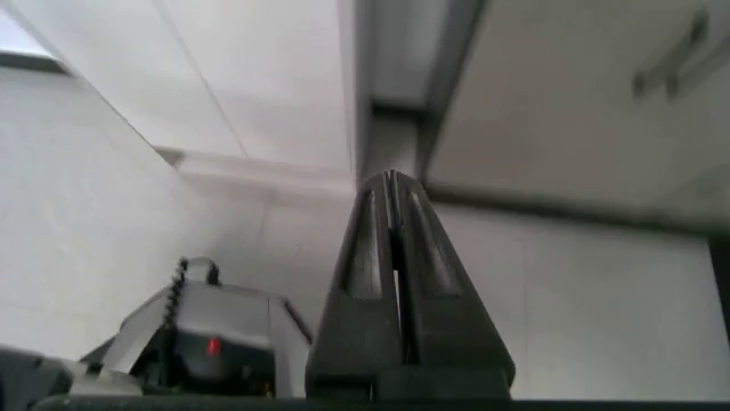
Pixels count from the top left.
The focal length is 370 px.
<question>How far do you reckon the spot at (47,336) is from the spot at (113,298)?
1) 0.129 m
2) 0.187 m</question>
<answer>2) 0.187 m</answer>
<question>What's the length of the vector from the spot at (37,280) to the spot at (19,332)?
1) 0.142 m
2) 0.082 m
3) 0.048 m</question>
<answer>1) 0.142 m</answer>
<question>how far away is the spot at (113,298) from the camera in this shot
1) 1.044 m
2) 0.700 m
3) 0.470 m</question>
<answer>1) 1.044 m</answer>
